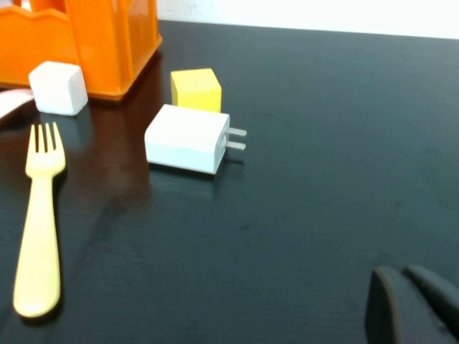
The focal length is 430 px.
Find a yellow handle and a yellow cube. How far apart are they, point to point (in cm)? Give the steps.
Yellow handle: pixel (37, 284), depth ≈ 25.8 cm
Yellow cube: pixel (196, 89), depth ≈ 39.5 cm
Difference across the image ≈ 16.7 cm
Depth difference = 39.5 − 25.8 = 13.7 cm
Straight-line distance = √(difference across the image² + depth difference²) = √(16.7² + 13.7²) = 21.6 cm
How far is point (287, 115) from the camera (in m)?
0.45
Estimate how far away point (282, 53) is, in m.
0.57
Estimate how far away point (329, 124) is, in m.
0.44
